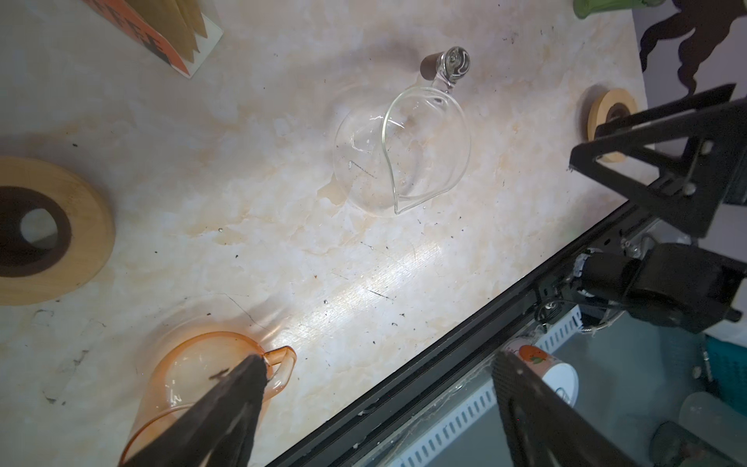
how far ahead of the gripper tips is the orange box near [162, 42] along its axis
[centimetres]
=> Roughly 17.7 cm.
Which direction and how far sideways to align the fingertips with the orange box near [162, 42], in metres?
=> Maybe 0.163 m to the left.
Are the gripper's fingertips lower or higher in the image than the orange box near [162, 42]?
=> In the image, the gripper's fingertips appear lower than the orange box near [162, 42].
